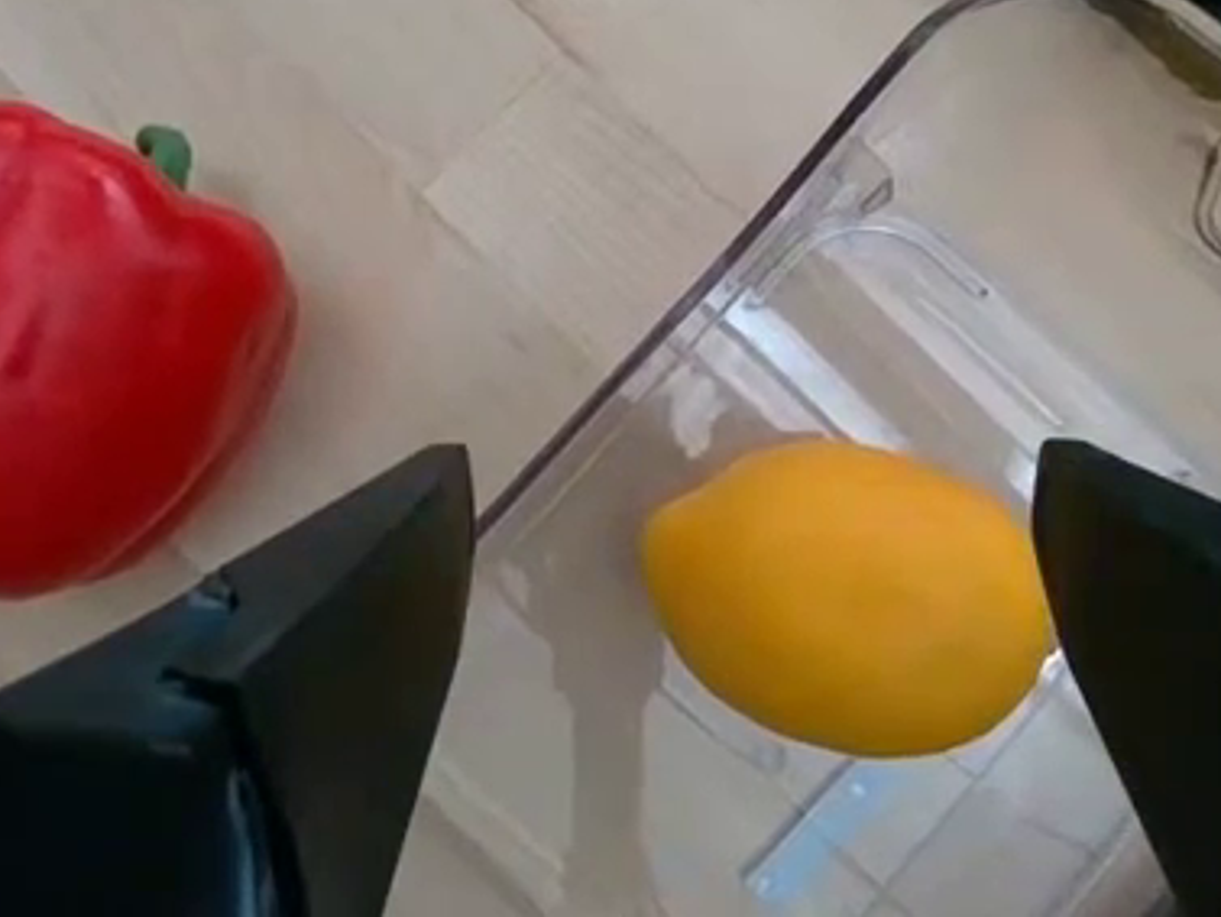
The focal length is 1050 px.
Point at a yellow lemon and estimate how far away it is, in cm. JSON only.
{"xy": [846, 597], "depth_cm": 18.2}
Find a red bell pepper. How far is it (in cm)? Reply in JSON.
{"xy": [24, 351], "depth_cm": 16.5}
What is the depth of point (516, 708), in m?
0.230
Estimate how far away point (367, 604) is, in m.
0.078
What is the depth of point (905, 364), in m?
0.240
